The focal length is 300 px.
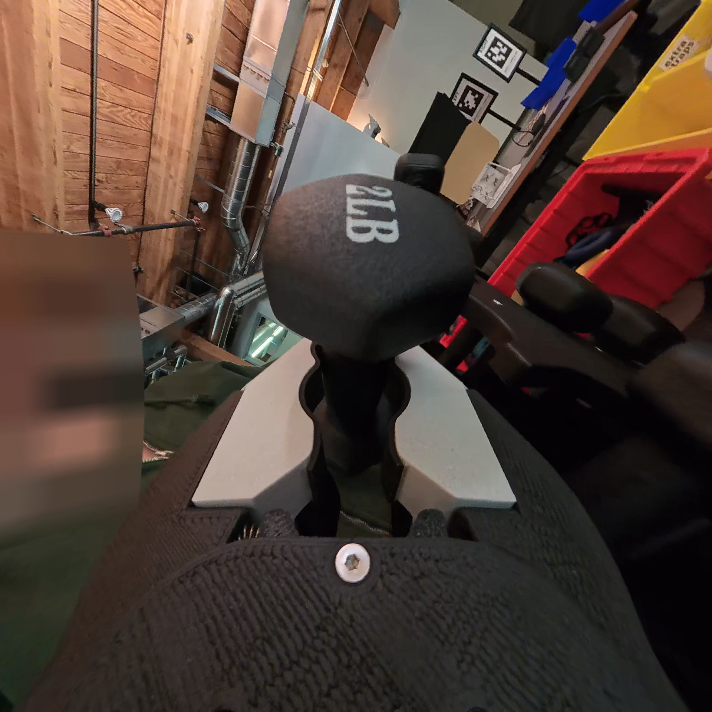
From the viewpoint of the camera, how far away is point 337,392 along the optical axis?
0.389 ft

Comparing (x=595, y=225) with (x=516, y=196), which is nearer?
(x=595, y=225)

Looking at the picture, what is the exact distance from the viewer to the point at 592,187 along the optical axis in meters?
0.505

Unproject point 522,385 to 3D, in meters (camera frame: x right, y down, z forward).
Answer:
(0.074, 0.013, 0.132)

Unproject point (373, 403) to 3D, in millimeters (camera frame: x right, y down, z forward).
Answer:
(7, 20, 124)

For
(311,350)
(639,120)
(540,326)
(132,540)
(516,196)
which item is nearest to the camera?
(132,540)

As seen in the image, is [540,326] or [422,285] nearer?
[422,285]

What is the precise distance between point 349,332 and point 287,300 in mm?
18

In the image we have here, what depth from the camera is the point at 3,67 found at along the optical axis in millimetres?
1538

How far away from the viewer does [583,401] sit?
0.507 ft

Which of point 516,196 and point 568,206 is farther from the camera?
point 516,196

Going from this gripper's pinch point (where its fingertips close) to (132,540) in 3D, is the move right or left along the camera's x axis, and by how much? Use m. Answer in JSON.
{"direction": "left", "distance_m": 0.042}

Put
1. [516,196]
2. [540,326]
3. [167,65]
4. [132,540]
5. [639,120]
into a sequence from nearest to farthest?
1. [132,540]
2. [540,326]
3. [639,120]
4. [516,196]
5. [167,65]

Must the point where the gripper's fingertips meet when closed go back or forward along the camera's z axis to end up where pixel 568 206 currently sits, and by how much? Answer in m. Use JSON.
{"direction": "forward", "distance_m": 0.376}

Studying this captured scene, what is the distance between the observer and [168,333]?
3.030 meters

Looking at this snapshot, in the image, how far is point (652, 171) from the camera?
0.355 meters

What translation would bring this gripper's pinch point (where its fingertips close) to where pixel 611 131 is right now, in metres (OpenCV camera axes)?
(0.415, -0.351, 0.332)

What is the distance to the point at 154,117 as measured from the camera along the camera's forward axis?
263.6 centimetres

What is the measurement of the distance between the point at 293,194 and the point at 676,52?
28.60 inches

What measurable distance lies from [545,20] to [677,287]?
9.996 ft

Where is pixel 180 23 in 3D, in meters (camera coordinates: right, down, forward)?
(-1.354, -2.558, 2.299)

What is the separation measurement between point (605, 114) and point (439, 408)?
135.45 inches

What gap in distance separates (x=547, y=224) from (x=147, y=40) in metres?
3.397

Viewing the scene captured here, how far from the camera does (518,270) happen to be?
23.57 inches

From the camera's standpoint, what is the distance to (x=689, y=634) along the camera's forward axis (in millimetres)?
149

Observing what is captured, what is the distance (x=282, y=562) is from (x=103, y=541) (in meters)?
0.281

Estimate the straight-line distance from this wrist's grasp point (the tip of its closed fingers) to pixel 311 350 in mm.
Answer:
44
